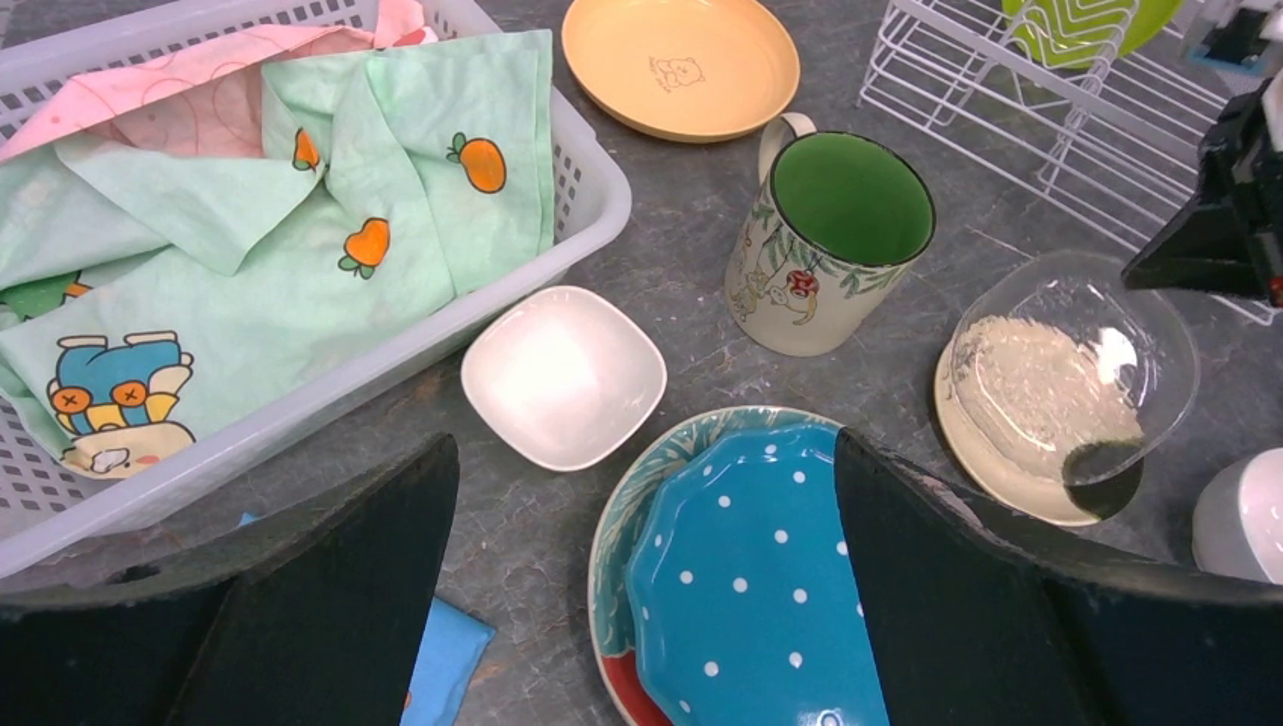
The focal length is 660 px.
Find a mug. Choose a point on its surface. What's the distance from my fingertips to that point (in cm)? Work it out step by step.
Where the fingertips would meet: at (643, 446), depth ≈ 14.9 cm
Mug: at (840, 226), depth ≈ 44.3 cm
Forward = object depth - fingertip depth = 44.3 - 14.9 = 29.4 cm
Right of the fingertips ≈ 13.0 cm
Down from the fingertips ≈ -11.3 cm
Distance = sqrt(forward^2 + right^2 + down^2) = sqrt(29.4^2 + 13.0^2 + (-11.3)^2) = 34.1 cm
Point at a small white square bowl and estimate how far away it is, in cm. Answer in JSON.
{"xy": [563, 366], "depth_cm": 40.1}
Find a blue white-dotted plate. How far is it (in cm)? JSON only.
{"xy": [755, 657], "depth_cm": 33.5}
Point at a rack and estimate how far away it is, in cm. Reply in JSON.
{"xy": [978, 74], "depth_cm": 57.0}
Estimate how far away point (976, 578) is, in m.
0.083
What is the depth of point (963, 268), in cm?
51.4
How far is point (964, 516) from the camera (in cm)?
9.3
